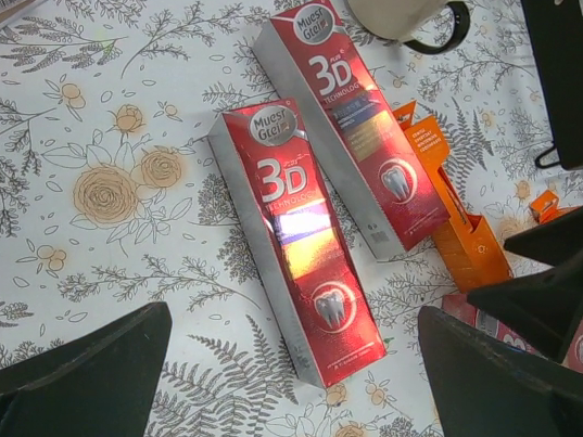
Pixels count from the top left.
How deep is the red carton at (260, 145) relative to the fingertips, in the gripper's pointing direction in inches? About 6.2 inches, forward only.
Measure the gap from the fingertips to the cream mug. Measure in inches. About 12.1 inches from the cream mug.
Does aligning the hand with the red carton at (260, 145) involve moving right? Yes or no? No
